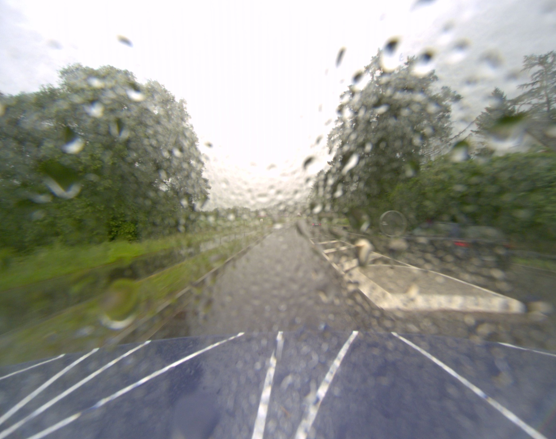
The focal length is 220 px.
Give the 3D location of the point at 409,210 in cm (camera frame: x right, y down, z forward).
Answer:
(1027, -66, 1716)

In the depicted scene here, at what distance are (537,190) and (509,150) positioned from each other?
1121 cm

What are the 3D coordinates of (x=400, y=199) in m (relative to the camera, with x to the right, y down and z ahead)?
(9.70, -1.59, 17.39)

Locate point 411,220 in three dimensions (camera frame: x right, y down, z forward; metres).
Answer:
(11.01, 0.10, 18.11)

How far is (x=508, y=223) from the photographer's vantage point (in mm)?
10015

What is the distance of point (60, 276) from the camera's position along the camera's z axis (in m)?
6.46

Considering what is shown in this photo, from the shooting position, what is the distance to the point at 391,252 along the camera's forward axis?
221 inches

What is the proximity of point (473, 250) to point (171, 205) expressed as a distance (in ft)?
76.1

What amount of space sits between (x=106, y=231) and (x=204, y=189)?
12.1 m

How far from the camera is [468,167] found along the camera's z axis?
38.7ft

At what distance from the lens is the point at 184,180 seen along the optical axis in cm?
2643

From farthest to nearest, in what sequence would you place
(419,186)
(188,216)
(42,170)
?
(188,216) → (42,170) → (419,186)

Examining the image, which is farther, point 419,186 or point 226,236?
point 226,236

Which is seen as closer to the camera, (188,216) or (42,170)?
(42,170)

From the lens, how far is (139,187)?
79.2 ft

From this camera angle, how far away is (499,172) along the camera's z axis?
989 centimetres

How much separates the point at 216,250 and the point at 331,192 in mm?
26874

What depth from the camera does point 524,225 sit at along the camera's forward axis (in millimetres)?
9177

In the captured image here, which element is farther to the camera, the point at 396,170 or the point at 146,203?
the point at 396,170

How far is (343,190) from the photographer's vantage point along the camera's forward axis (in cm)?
3593

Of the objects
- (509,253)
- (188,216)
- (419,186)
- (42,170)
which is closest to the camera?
(509,253)

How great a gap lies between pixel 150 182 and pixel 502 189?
27.9 m

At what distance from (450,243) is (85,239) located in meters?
24.4
